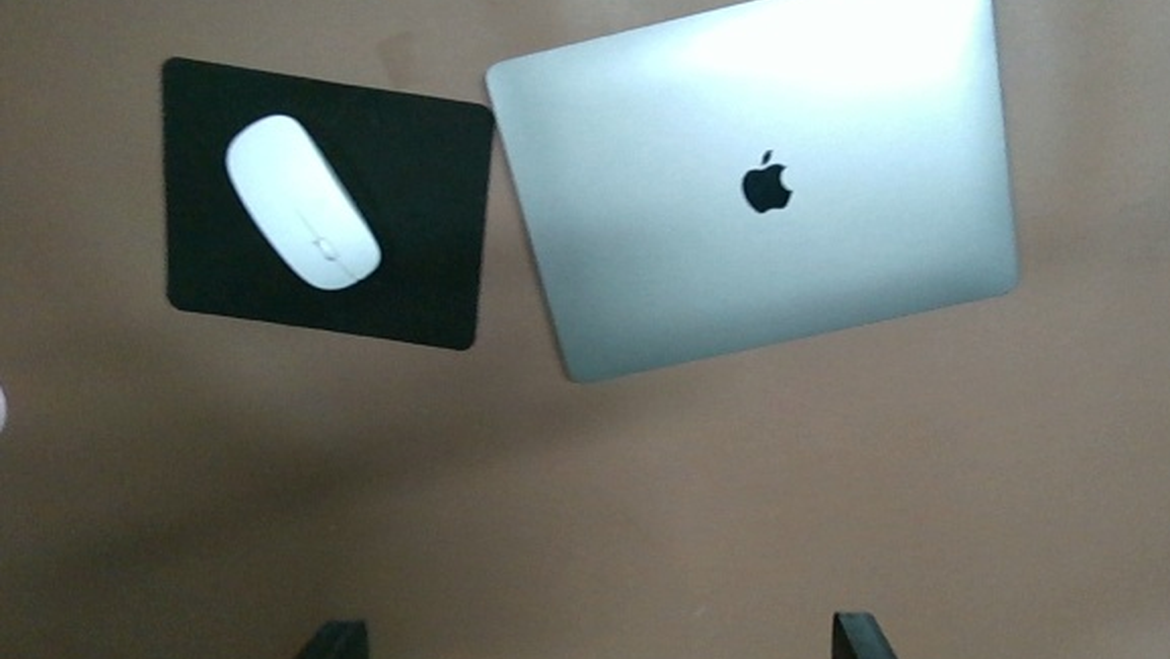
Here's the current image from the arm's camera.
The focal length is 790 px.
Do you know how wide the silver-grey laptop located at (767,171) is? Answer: around 0.209 metres
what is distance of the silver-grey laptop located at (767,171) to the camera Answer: around 0.489 metres
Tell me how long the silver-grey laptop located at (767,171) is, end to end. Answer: around 0.303 metres
